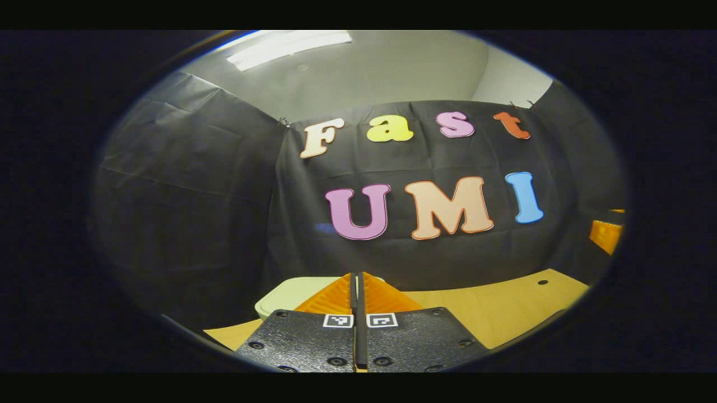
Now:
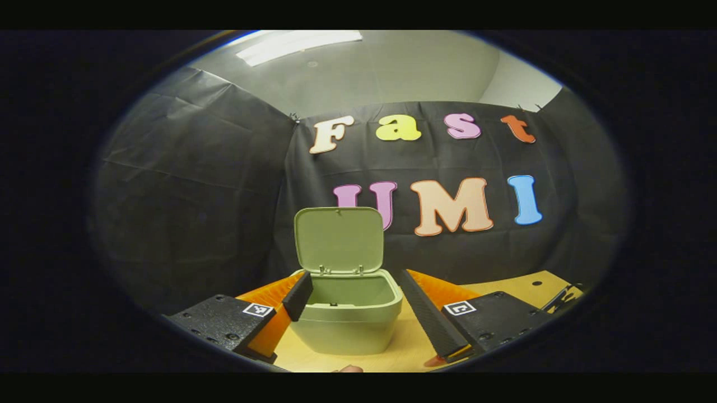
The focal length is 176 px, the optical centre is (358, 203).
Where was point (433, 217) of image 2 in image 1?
[430, 219]
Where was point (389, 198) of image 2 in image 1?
[382, 202]
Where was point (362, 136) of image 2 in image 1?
[353, 139]
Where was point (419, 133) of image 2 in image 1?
[411, 133]
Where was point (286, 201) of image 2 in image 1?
[278, 208]
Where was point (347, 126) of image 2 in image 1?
[337, 129]
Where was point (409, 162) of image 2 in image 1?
[402, 163]
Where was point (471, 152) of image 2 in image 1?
[466, 151]
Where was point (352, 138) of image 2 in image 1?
[343, 141]
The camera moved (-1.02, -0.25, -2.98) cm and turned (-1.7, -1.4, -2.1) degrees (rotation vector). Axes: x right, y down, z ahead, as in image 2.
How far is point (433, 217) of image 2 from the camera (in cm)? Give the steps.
Match in image 1: (430, 219)
Lens distortion: small
With the camera's turn undone = (430, 219) rotated by (1.7, 1.4, 2.1) degrees = (434, 217)
Parallax in x = 434 - 433 = 1 px, too small to triangulate
Estimated depth: about 69.3 cm
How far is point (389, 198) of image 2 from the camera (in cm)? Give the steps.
Match in image 1: (382, 202)
Lens distortion: small
With the camera's turn undone = (382, 202) rotated by (1.7, 1.4, 2.1) degrees = (387, 198)
Parallax in x = 387 - 389 = -2 px, too small to triangulate
Estimated depth: about 76.2 cm
